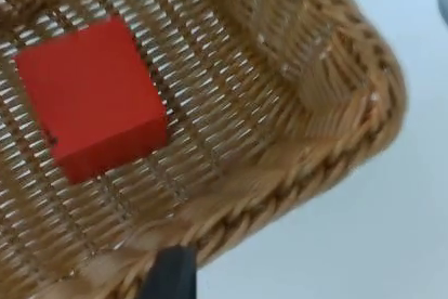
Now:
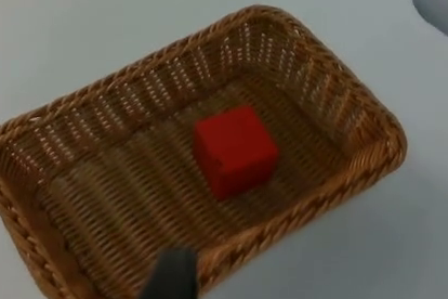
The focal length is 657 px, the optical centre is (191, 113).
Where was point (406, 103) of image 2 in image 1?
[423, 129]
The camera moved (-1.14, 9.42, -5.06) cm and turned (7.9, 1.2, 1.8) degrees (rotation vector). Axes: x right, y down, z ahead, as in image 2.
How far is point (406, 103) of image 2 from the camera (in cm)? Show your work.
Match in image 1: (423, 129)
Lens distortion: small
Corrected for the turn = (423, 129) rotated by (-7.9, -1.2, -1.8) degrees = (412, 213)
Shift in y = 213 - 103 = 110 px
Pixels from centre = 213 - 113 = 100 px
Depth = (focal length * move down - pixels from centre * move ahead) / shift = (657 * 9.42 - 100 * (-5.06)) / 110 = (6188.94 - (-506)) / 110 = 6694.94 / 110 = 60.9 cm
